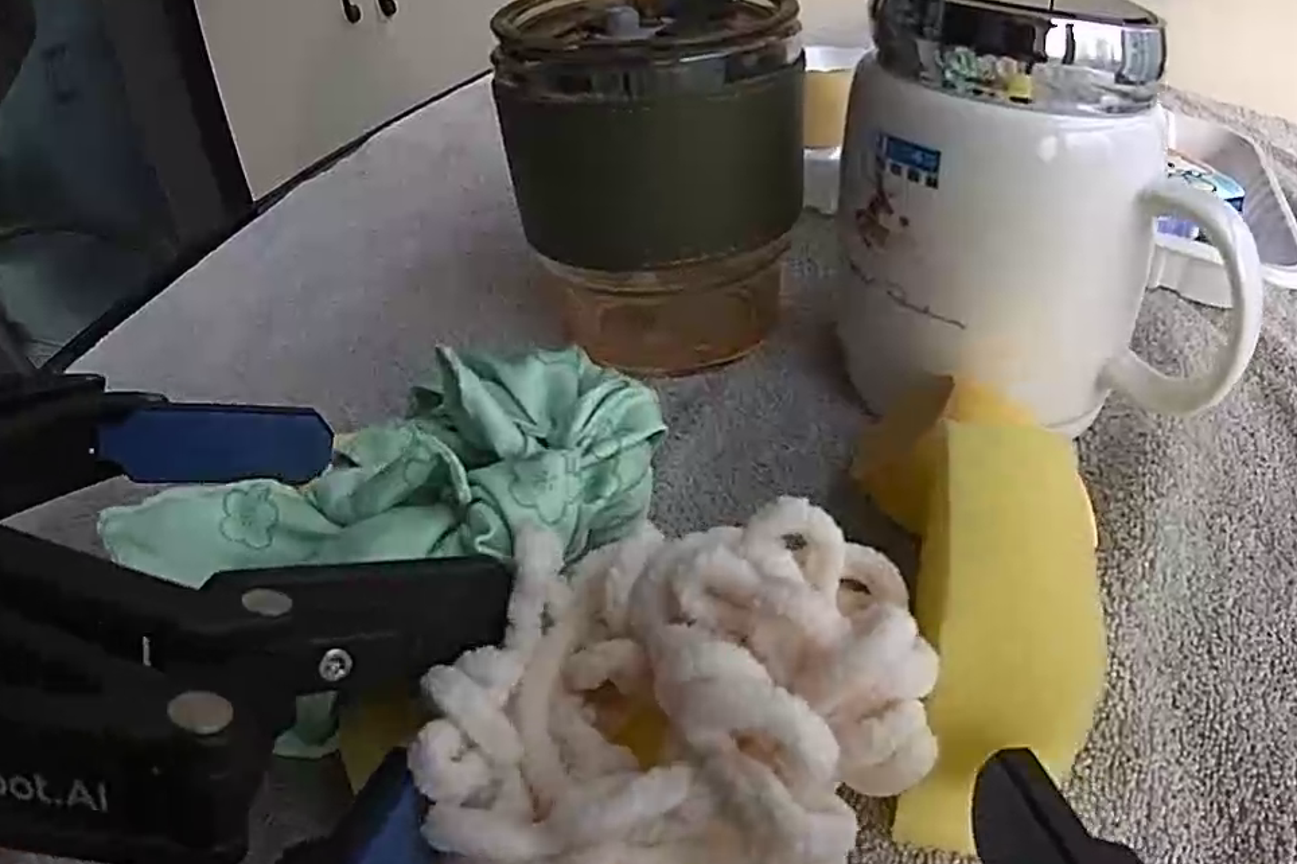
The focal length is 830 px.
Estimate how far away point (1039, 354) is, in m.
0.19
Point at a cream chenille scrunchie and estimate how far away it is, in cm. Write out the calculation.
Position in the image: (775, 643)
Edge pixels: (422, 730), (930, 689)
Span in pixels = √((930 − 422)² + (730 − 689)²) = 510 px
True span ≈ 6.8 cm
Depth = focal length × true span / span in pixels = 830 × 6.8 / 510 = 11.1 cm
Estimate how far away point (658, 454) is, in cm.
22.4
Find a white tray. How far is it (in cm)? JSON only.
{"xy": [1187, 267], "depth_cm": 25.3}
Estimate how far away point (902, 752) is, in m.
0.11
